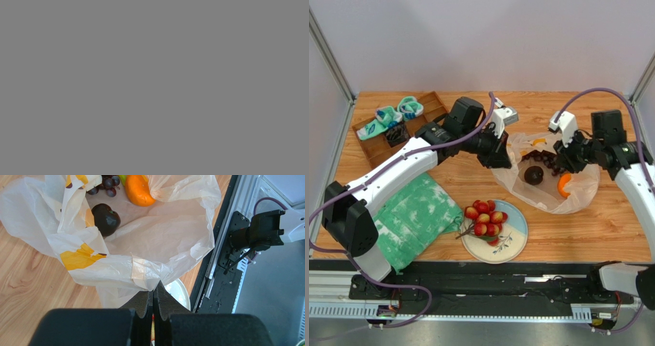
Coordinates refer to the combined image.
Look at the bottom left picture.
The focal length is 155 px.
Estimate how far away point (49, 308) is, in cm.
30.3
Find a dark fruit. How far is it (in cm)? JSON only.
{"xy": [106, 218], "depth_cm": 30.4}
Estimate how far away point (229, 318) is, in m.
0.032
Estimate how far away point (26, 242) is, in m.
0.273
